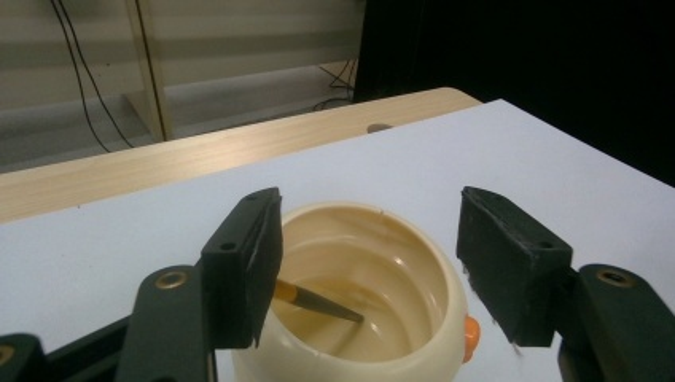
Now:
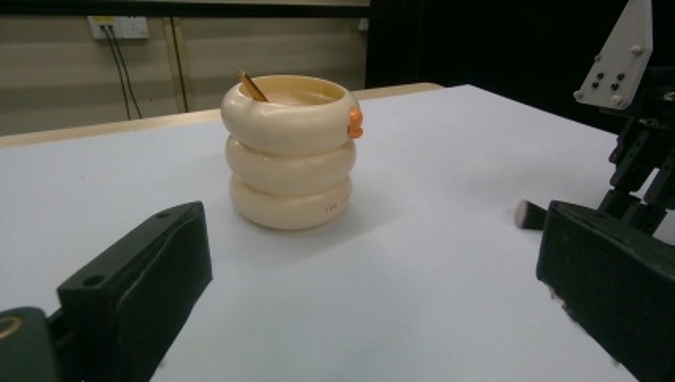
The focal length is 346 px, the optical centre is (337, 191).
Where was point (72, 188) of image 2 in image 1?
out of view
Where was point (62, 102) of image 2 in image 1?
out of view
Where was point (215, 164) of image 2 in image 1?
hidden
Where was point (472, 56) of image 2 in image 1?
[481, 38]
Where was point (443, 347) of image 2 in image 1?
out of view
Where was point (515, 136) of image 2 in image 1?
[578, 200]
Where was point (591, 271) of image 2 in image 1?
on the gripper
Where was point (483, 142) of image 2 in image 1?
[545, 215]
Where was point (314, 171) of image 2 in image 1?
out of view
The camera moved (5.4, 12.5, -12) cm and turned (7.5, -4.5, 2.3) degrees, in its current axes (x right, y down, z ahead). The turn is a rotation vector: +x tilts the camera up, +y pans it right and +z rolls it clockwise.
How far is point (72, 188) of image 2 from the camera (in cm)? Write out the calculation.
In image 1: out of view, so can't triangulate
Estimated depth ~ 30.0 cm
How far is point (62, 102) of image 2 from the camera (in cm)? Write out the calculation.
In image 1: out of view, so can't triangulate
Estimated depth ~ 120.1 cm
